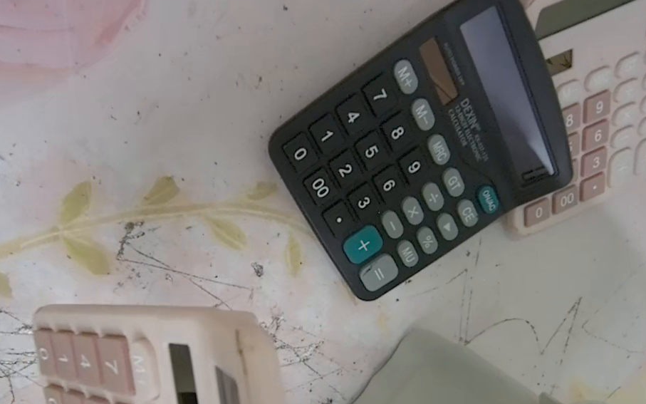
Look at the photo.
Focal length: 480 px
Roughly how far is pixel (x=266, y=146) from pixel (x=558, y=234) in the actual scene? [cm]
Roughly 22.2 cm in a straight line.
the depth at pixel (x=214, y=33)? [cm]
It's roughly 26.1 cm from the lens.
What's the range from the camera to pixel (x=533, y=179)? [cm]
30.3 cm from the camera.
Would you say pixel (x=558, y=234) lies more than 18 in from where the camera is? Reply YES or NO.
NO
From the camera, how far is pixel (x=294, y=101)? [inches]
Estimated at 11.1 in.
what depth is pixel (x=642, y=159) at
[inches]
Depth: 13.7 in.
